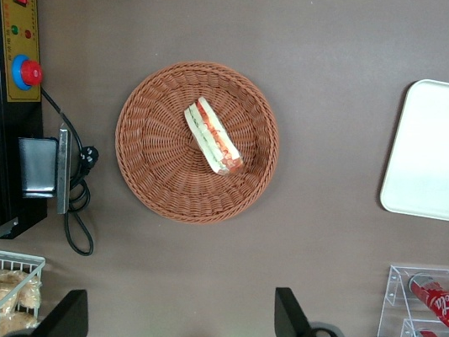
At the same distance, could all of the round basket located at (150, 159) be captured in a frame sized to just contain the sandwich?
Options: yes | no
no
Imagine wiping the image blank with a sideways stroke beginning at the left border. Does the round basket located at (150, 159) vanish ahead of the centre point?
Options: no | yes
yes
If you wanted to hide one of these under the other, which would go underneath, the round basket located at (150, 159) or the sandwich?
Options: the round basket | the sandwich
the sandwich
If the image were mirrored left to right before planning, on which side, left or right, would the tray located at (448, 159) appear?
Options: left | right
left
